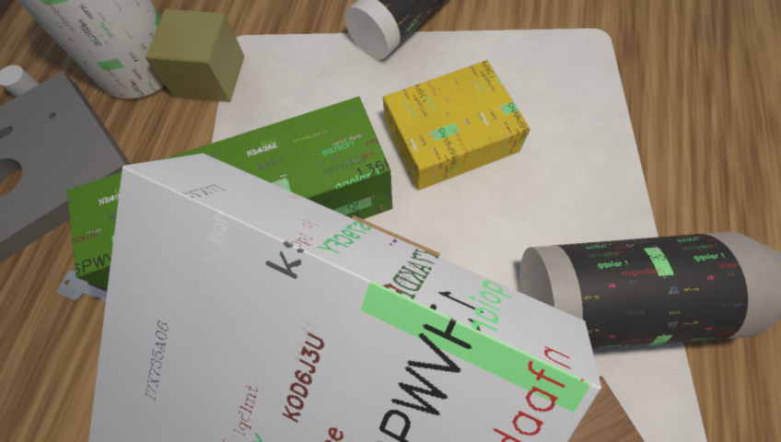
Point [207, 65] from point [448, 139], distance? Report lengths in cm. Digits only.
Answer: 18.7
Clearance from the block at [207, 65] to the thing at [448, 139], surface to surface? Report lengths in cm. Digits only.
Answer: 13.0
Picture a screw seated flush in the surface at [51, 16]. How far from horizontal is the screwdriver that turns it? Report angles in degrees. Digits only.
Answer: 0
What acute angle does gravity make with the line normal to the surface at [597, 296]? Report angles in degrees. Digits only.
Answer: 13
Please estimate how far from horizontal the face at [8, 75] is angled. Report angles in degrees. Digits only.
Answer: 0
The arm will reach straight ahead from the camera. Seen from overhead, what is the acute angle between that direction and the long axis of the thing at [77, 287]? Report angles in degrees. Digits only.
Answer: 67
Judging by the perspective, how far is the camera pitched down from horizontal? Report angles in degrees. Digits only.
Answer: 68
